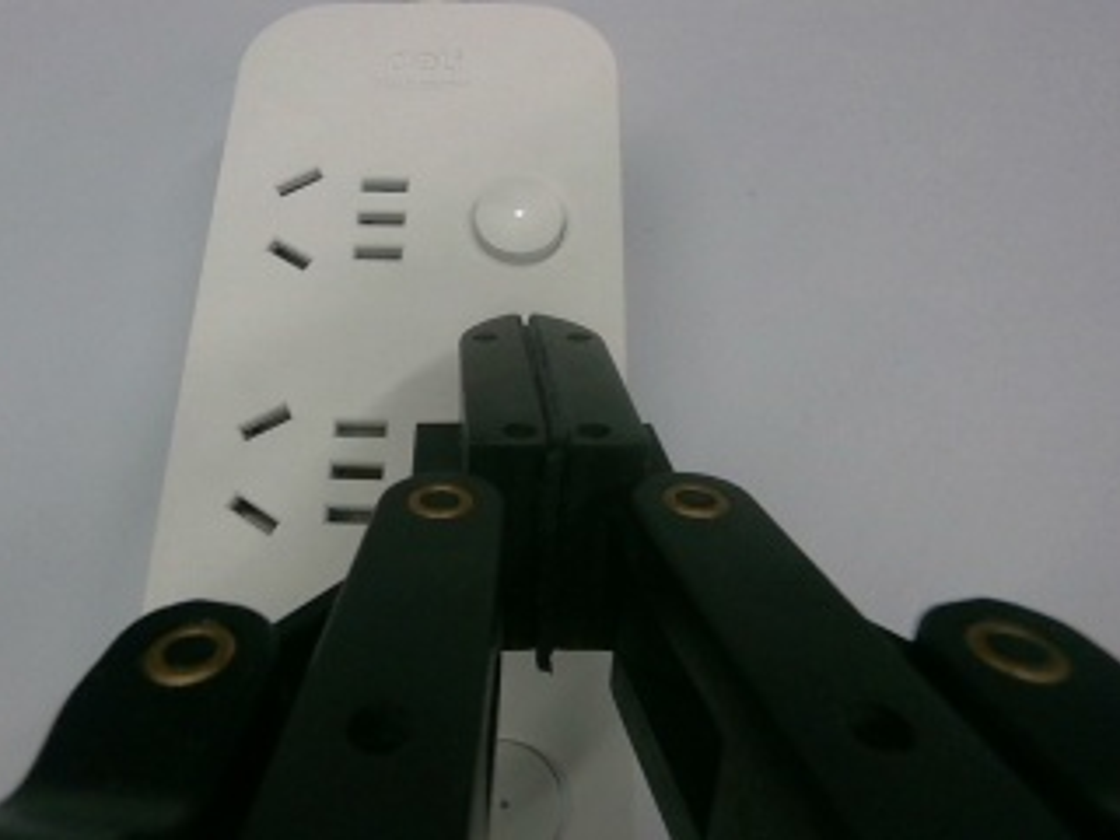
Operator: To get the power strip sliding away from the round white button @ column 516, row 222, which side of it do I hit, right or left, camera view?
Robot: right
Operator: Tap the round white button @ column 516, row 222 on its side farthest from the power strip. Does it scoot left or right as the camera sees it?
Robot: left
